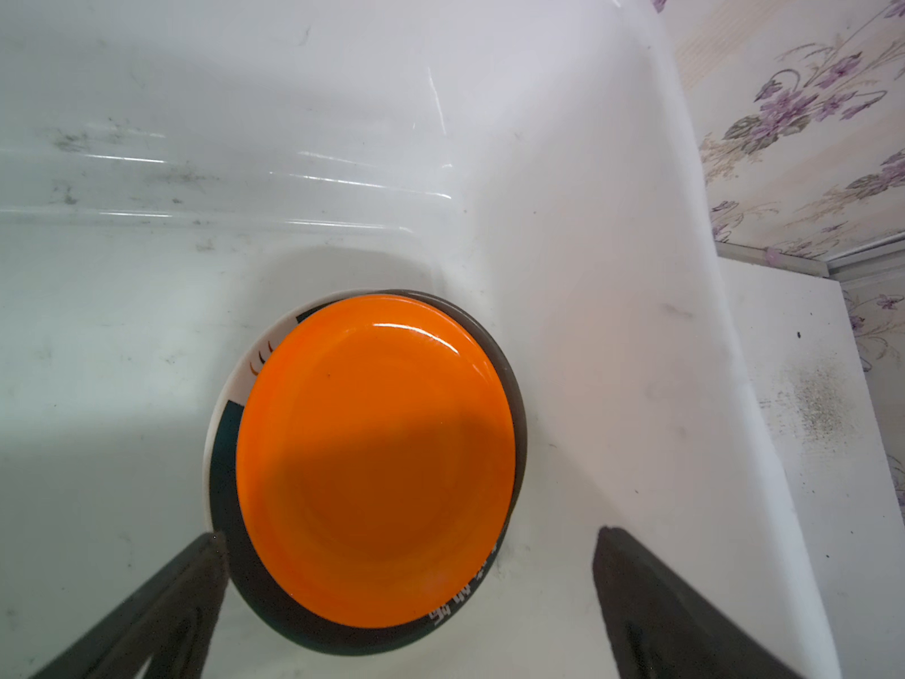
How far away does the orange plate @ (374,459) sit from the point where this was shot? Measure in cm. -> 20.0
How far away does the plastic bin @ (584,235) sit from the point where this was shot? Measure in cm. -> 20.2
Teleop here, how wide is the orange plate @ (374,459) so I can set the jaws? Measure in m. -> 0.147
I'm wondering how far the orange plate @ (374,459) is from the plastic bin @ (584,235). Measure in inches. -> 6.2
